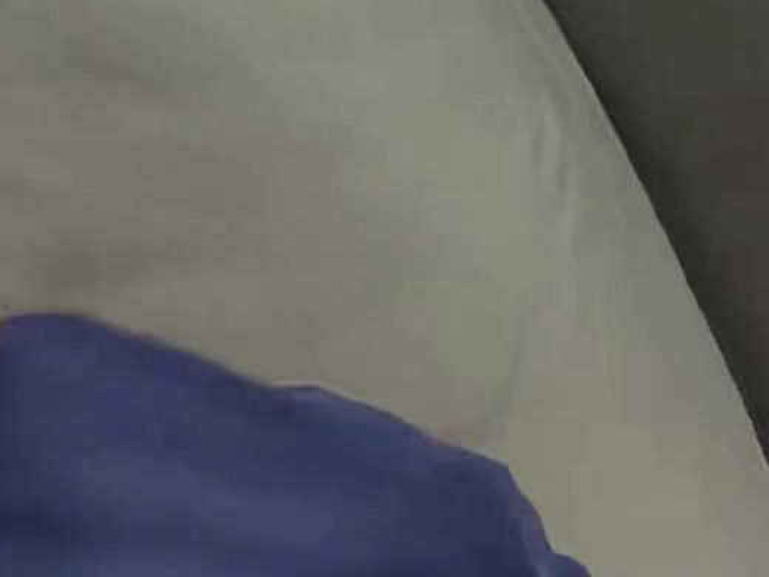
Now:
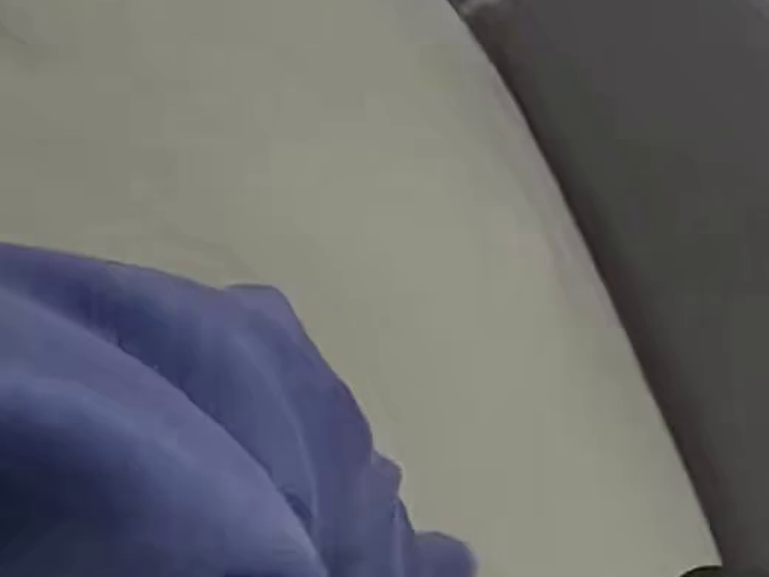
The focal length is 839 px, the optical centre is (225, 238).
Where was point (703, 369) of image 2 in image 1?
[756, 270]
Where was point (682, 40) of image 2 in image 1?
out of view
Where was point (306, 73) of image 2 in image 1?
out of view
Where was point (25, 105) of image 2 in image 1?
out of view
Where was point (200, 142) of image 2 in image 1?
out of view
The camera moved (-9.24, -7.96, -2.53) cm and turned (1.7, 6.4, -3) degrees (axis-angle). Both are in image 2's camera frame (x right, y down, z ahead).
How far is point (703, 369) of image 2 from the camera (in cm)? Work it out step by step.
Same point in image 1: (756, 270)
Lens distortion: too large to triangulate
Depth by eye ≈ 105.0 cm
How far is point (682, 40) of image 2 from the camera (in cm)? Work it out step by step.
Same point in image 1: out of view, so can't triangulate
Depth by eye ≈ 126.8 cm
